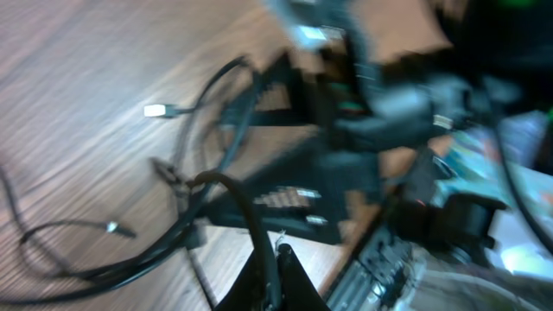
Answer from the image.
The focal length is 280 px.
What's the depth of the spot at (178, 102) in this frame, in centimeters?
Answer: about 34.2 cm
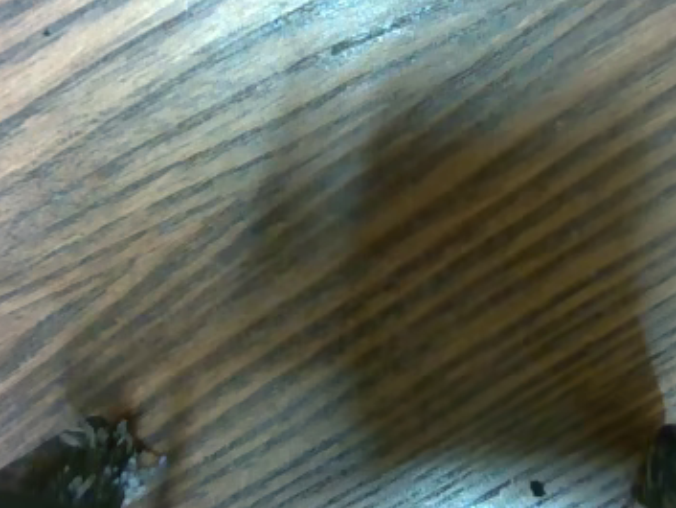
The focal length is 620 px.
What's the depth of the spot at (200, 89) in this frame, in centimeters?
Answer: about 9.1 cm
